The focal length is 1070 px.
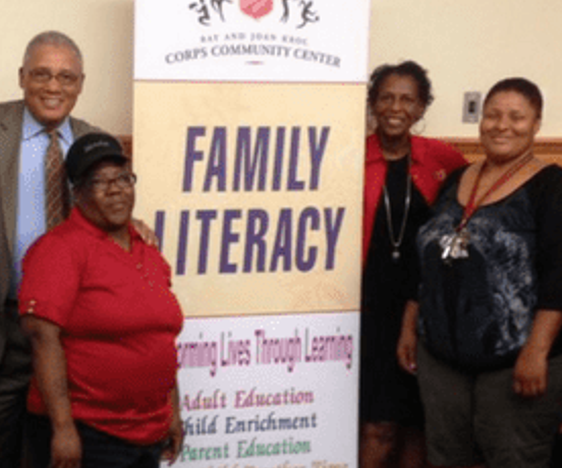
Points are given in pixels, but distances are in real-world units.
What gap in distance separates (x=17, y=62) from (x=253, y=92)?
71 cm

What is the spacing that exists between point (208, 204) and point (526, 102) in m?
0.93

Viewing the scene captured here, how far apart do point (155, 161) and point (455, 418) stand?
1132 millimetres

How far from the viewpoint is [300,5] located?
127 inches

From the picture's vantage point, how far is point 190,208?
3.14 m

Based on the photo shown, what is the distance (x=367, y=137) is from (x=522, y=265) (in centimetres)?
75

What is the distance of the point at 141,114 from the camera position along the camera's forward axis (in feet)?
10.0

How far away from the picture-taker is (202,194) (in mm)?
3150

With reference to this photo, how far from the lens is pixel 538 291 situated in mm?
2971

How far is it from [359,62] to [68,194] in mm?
1009

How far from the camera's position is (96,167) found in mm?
2475

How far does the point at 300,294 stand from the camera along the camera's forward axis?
10.8 feet

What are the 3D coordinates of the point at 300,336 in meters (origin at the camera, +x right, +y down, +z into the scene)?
(0.06, 0.31, 3.29)

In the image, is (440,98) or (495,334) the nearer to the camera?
(495,334)

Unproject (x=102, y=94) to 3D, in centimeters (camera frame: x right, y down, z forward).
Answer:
(-55, -43, 327)

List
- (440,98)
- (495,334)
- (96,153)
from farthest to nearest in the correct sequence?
(440,98) > (495,334) > (96,153)

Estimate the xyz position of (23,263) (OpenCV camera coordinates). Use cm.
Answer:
(-62, 7, 254)

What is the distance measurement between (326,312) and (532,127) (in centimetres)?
81

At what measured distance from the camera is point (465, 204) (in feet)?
10.1

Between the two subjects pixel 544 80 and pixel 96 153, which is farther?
pixel 544 80

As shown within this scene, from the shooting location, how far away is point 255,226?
3217 millimetres

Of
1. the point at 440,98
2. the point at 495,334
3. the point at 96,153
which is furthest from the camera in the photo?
the point at 440,98
